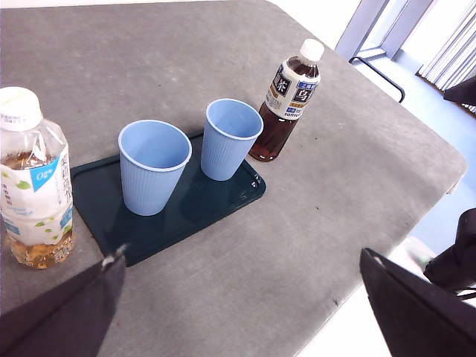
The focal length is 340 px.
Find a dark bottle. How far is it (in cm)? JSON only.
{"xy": [290, 100], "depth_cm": 50.4}
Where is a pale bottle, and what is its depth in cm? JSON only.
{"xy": [33, 179], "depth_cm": 26.1}
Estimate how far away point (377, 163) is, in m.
0.717
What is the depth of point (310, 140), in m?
0.693
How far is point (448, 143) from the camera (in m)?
0.876
